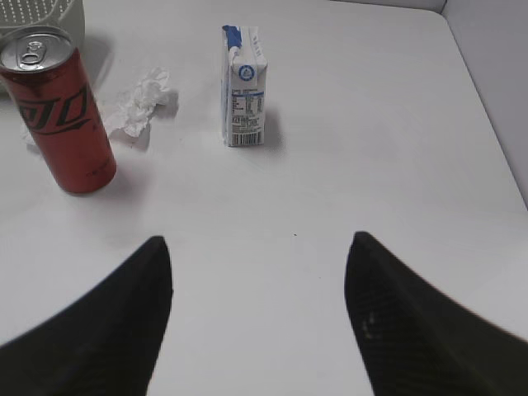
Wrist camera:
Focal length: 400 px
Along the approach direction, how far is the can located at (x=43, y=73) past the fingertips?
Around 184 millimeters forward.
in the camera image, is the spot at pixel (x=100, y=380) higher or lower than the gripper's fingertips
In the camera image, the spot at pixel (x=100, y=380) appears lower than the gripper's fingertips.
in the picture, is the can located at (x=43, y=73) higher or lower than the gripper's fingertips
In the picture, the can located at (x=43, y=73) appears higher than the gripper's fingertips.
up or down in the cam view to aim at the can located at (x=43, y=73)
Head up to aim at the can located at (x=43, y=73).
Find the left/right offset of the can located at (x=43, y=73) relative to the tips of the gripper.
Around 143 millimeters left.
